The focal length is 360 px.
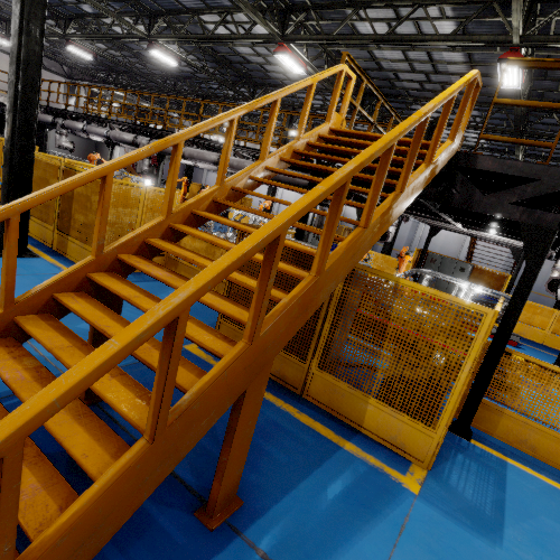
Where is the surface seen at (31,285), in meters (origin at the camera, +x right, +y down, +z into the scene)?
(-4.78, 0.12, 7.06)

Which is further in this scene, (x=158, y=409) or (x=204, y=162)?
(x=204, y=162)

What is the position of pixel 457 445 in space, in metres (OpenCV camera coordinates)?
(2.71, 2.52, 5.28)

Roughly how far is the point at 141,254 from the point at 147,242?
6.6 inches

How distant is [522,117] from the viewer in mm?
15030

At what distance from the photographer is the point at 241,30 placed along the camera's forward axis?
16.2 meters

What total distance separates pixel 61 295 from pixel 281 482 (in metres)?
2.92

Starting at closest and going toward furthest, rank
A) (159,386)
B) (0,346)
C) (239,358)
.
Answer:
(159,386)
(239,358)
(0,346)

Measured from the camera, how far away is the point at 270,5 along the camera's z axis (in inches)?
523

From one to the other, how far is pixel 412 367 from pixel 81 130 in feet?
62.3

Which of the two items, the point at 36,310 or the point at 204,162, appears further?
the point at 204,162

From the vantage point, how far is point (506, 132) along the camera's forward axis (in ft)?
51.5

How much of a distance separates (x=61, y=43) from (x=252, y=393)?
3373cm

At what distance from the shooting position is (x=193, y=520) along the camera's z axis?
3.06 meters

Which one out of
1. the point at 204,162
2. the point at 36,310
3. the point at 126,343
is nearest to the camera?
the point at 126,343

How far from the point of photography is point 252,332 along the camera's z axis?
262cm

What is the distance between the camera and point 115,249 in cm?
386

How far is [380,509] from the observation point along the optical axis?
369cm

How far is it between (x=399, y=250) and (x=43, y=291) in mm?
32970

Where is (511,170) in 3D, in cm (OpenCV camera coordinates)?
(334, -156, 515)

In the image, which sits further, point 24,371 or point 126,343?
point 24,371

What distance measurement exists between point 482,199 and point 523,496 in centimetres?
412

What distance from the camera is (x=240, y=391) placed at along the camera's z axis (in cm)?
272
